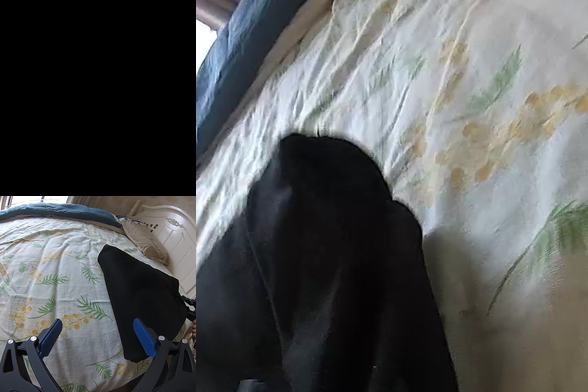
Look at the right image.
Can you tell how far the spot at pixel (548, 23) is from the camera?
Estimated at 7.5 in.
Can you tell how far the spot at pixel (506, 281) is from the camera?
Estimated at 5.4 in.
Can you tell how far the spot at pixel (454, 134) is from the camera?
Estimated at 8.2 in.
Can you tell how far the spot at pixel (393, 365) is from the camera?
Estimated at 4.1 in.
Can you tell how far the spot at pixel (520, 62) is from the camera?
Estimated at 7.7 in.
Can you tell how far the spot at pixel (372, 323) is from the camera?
Estimated at 4.5 in.
